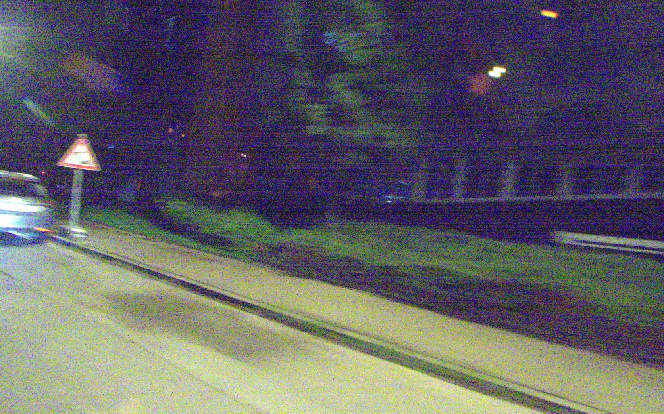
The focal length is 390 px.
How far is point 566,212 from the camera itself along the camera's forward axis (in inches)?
679

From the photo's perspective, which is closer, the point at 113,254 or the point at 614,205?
the point at 113,254

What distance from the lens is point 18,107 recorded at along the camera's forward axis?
16048 mm

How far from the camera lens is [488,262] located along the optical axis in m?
8.26

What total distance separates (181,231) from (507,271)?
387 inches

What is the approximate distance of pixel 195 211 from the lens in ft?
39.8

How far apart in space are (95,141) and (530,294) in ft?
56.3

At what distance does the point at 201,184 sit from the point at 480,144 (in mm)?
13634

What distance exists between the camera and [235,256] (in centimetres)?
978

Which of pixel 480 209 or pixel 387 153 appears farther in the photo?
pixel 480 209

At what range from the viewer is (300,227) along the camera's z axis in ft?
39.5

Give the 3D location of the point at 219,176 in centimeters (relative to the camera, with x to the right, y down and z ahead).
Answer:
(-449, -118, 1594)

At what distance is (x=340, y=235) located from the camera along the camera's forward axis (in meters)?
11.0

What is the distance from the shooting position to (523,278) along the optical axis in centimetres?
723

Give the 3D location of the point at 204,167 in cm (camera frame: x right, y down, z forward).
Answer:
(-520, -155, 1630)

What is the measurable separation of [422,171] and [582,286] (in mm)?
15471

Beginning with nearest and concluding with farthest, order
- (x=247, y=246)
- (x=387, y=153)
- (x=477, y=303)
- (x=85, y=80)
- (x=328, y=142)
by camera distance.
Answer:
(x=477, y=303), (x=387, y=153), (x=247, y=246), (x=328, y=142), (x=85, y=80)

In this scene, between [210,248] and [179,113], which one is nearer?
[210,248]

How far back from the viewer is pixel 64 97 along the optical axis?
16114 millimetres

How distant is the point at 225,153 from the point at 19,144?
11366mm

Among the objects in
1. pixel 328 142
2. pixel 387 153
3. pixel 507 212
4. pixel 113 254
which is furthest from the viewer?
pixel 507 212

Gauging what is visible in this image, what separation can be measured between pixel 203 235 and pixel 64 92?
999 cm

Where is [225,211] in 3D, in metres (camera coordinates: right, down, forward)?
(-3.27, 0.13, 12.28)
